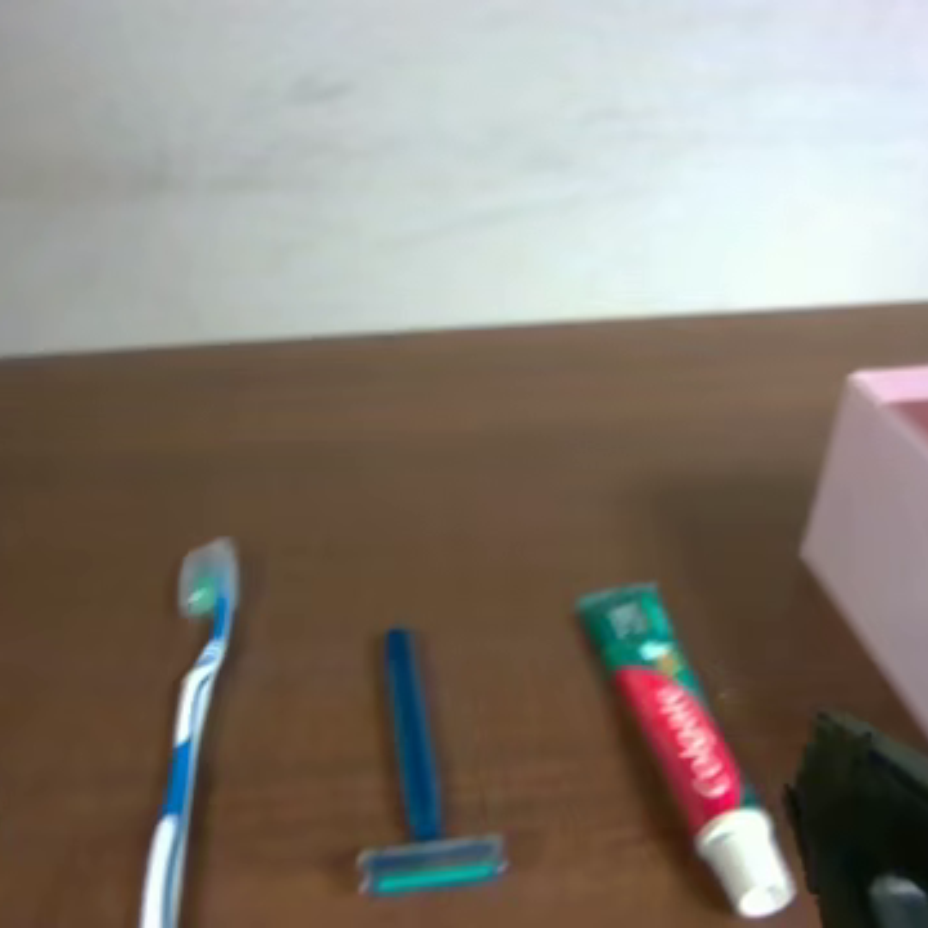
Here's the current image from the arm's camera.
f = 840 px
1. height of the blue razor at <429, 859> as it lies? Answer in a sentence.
In this pose, the height of the blue razor at <429, 859> is 0.017 metres.
